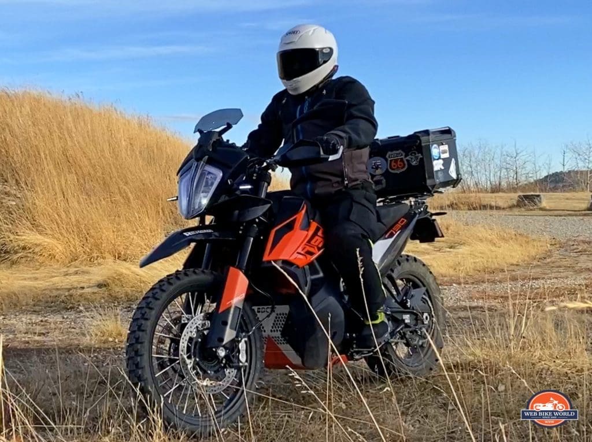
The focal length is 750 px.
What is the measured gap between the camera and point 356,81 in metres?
4.10

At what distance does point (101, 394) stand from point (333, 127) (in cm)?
194

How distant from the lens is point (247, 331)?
355 cm

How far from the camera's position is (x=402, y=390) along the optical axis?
420 cm

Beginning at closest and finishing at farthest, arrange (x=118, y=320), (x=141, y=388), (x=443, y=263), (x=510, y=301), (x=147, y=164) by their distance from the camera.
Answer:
(x=141, y=388) → (x=510, y=301) → (x=118, y=320) → (x=443, y=263) → (x=147, y=164)

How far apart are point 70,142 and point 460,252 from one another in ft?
22.3

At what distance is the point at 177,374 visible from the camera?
340cm

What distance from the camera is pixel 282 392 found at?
426 centimetres

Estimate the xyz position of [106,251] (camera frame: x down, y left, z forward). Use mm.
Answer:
(436, 2696, 10641)

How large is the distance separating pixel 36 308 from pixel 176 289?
504cm

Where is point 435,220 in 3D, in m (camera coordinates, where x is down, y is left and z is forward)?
(0.00, -0.92, 4.95)

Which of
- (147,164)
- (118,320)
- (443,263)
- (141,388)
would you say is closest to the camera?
(141,388)

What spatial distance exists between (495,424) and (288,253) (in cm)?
125

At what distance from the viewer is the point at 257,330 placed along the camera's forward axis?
142 inches

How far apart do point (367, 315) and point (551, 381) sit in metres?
1.04

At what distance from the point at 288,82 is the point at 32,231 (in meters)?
7.83

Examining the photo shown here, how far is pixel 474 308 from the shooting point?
6.98 metres

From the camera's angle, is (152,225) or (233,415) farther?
(152,225)

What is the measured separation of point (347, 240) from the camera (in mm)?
3779

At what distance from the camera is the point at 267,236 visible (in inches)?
145

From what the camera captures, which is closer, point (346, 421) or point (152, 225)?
point (346, 421)

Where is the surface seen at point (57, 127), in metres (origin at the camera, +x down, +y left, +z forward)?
(-1.62, 4.12, 12.90)
